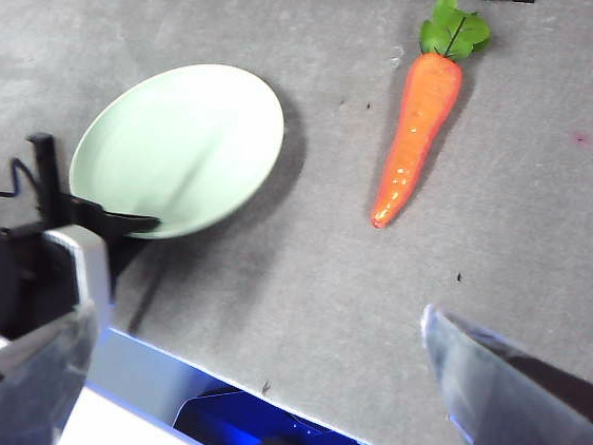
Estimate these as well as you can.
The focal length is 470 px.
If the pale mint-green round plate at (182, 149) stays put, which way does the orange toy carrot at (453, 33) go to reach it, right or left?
left
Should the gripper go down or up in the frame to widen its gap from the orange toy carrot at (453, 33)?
down
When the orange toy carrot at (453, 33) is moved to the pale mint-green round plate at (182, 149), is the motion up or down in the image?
down
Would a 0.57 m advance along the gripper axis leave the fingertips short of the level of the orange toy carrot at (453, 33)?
Nope
